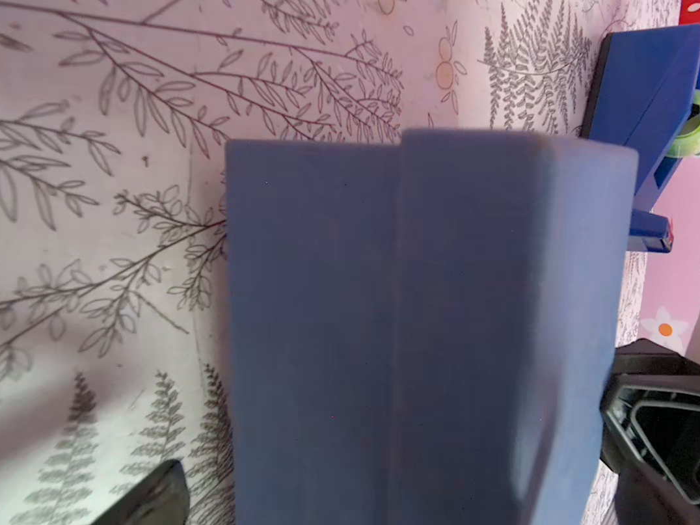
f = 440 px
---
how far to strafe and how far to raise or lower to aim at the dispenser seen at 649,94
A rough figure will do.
Right 18 cm; up 3 cm.
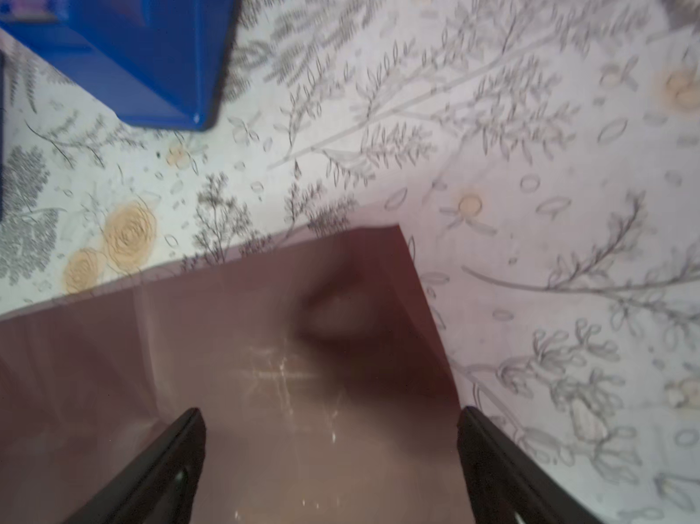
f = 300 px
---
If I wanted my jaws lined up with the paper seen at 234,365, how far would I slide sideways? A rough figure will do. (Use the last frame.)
Left 5 cm.
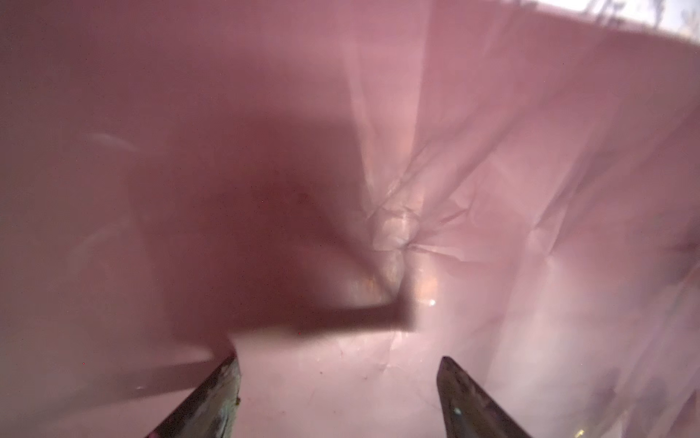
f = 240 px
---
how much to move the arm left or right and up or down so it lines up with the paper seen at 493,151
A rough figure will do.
Right 6 cm; up 7 cm.
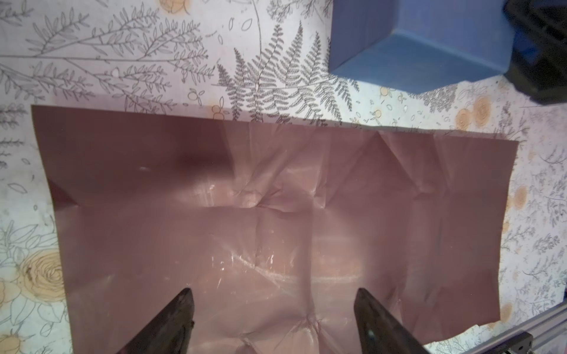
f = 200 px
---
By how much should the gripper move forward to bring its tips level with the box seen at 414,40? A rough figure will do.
10 cm.
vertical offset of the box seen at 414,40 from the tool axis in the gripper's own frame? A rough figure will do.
Up 11 cm.
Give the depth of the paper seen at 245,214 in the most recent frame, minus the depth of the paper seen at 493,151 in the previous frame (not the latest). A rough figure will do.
9 cm.
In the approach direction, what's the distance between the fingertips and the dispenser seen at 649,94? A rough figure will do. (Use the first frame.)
25 cm.
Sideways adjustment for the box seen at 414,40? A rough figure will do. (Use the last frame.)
Right 10 cm.
